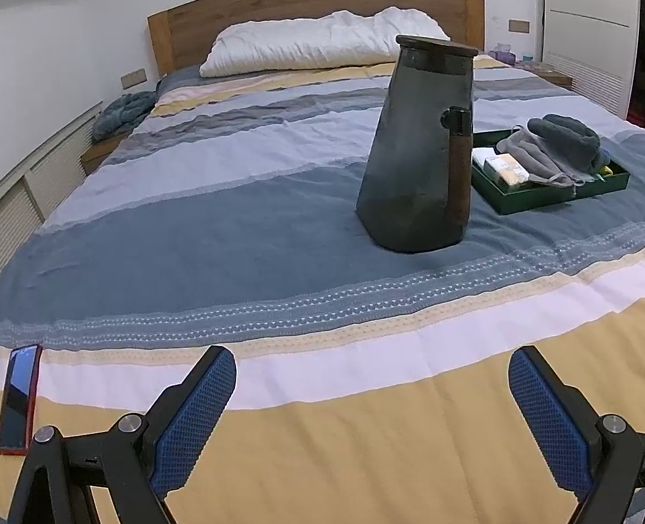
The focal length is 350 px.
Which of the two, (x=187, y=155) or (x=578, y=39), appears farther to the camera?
(x=578, y=39)

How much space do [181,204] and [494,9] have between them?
2045mm

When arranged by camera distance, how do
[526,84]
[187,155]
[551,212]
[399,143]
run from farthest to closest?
[526,84]
[187,155]
[551,212]
[399,143]

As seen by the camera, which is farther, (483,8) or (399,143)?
(483,8)

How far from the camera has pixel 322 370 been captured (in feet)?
0.963

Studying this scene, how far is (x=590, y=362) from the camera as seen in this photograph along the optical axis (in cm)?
23.8

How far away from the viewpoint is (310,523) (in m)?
0.196

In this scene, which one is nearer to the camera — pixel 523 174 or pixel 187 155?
pixel 523 174

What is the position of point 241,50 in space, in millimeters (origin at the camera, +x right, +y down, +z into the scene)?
(-365, -868, 1229)

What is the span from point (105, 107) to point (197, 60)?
2.189ft

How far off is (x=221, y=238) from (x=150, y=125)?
925mm

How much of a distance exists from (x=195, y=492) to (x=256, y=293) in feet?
0.718

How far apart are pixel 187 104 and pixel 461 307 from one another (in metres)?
1.306

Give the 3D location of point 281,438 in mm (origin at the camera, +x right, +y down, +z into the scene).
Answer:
(-36, 140, 250)

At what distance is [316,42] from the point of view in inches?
47.69

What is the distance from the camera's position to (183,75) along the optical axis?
1358 mm

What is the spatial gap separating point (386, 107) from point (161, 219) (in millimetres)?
396

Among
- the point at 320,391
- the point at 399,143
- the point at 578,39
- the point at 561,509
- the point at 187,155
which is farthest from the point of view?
the point at 578,39

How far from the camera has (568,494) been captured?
165 mm

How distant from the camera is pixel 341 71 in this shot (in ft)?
4.091

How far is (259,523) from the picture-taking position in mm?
199

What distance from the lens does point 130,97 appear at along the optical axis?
61.02 inches

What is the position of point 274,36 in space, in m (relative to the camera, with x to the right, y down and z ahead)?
(-0.231, -0.942, 1.232)
